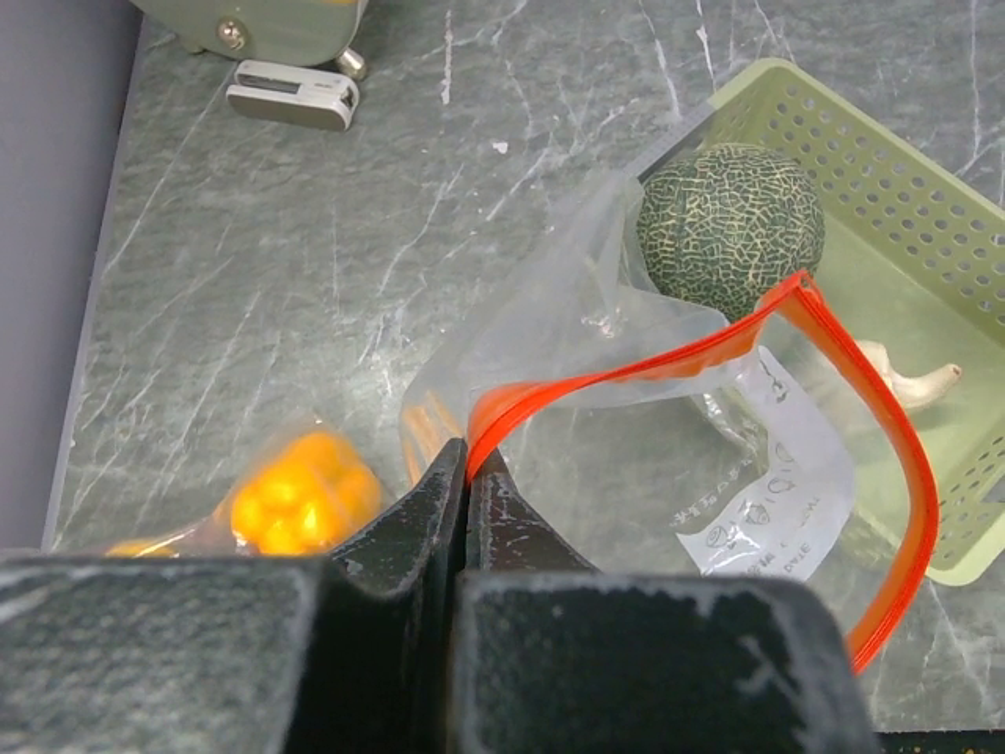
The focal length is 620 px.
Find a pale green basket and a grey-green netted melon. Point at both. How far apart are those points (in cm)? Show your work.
Pale green basket: pixel (913, 270), depth ≈ 44.0 cm
Grey-green netted melon: pixel (730, 215), depth ≈ 33.9 cm
Difference across the image ≈ 17.1 cm
Depth difference = 44.0 − 33.9 = 10.1 cm
Distance = √(difference across the image² + depth difference²) = √(17.1² + 10.1²) = 19.9 cm
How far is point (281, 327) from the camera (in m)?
0.463
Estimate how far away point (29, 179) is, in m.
0.461
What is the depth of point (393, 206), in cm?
48.9
